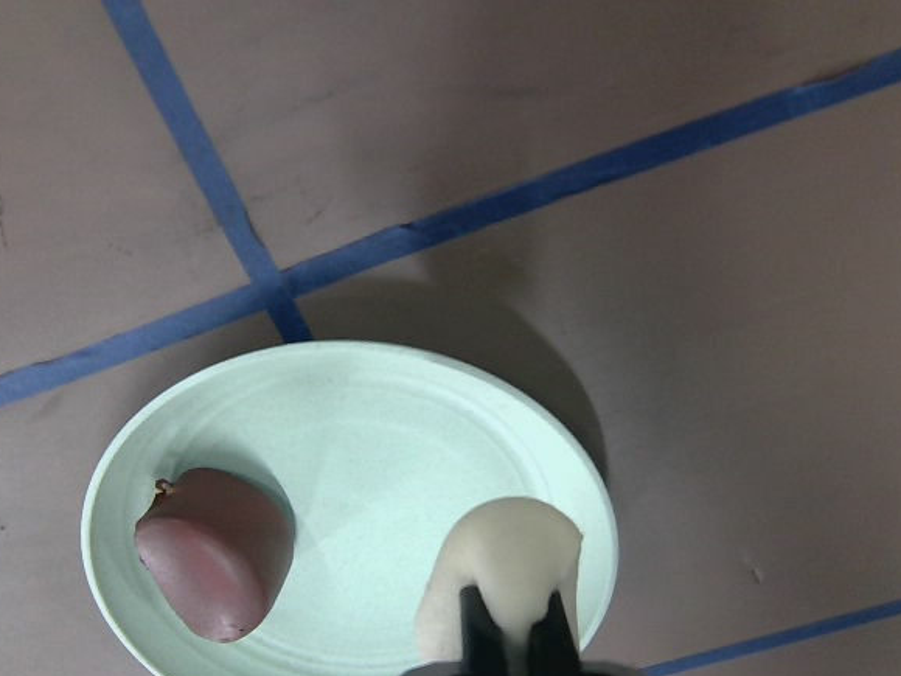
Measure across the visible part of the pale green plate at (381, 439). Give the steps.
True span ≈ 18.9 cm
Edges: (99, 607), (577, 444)
Span in the image = sqrt((577 - 99)^2 + (607 - 444)^2) = 505 px
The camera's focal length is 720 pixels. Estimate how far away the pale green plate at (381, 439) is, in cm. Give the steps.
Depth = focal length * true span / span in the image = 720 * 18.9 / 505 = 26.9 cm
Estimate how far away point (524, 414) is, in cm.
24.3
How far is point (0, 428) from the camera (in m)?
0.26
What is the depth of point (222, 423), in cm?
25.9
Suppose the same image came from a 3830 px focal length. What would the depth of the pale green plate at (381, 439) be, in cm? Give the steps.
Depth = focal length * true span / span in the image = 3830 * 18.9 / 505 = 143.3 cm
